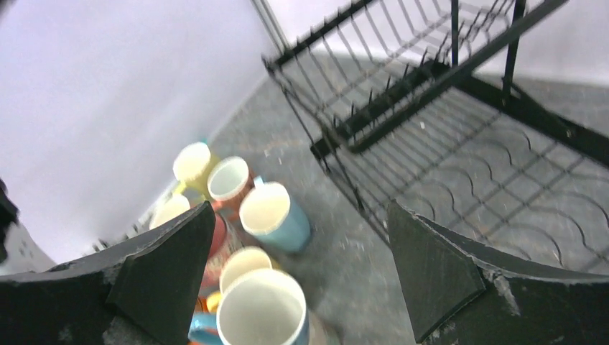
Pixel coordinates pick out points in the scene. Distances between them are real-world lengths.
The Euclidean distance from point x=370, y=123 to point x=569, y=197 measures 31 centimeters.
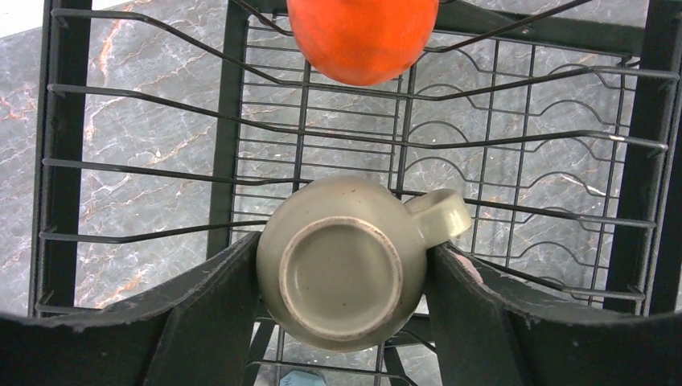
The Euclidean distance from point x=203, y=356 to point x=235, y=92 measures 28 centimeters.
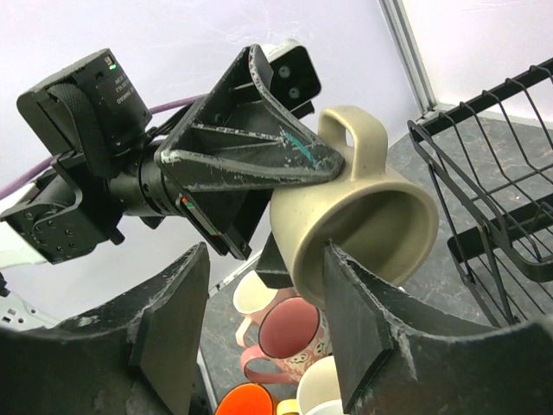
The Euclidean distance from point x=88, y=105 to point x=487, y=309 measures 45 centimeters.
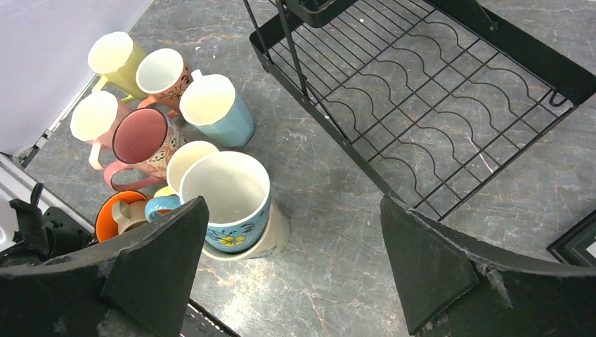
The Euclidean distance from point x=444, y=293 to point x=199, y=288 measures 44 centimeters.
